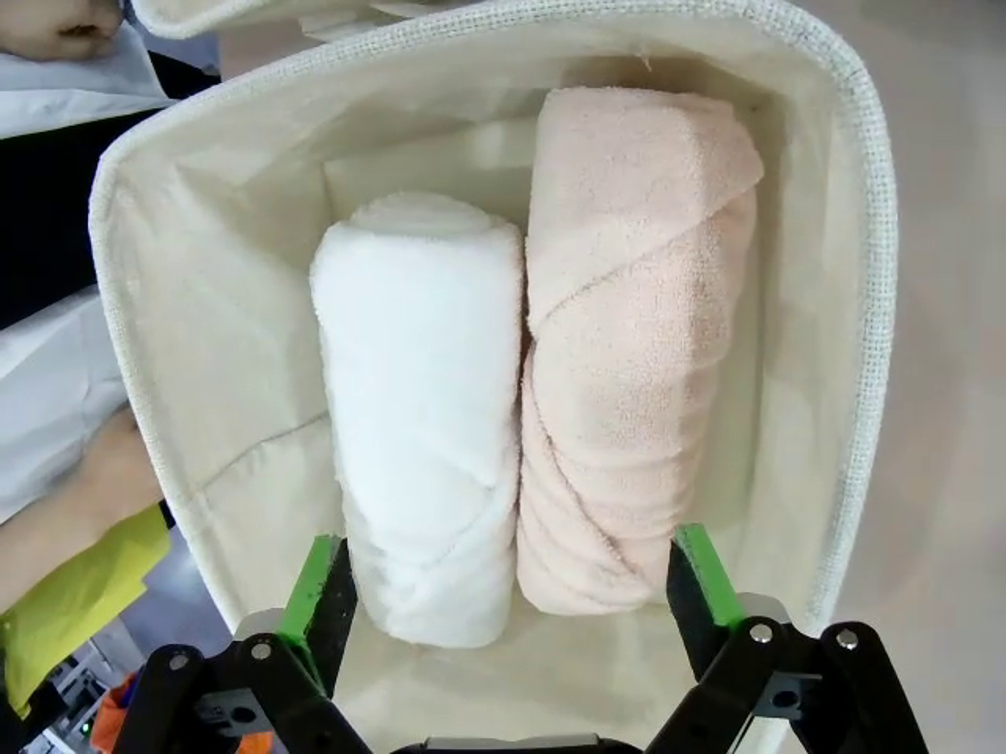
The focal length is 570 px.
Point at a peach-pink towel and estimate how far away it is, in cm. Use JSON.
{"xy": [621, 330], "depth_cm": 17.8}
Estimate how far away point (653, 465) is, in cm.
19.4
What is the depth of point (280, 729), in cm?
7.6
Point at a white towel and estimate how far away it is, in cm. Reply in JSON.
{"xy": [420, 407], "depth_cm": 19.7}
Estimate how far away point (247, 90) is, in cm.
11.8
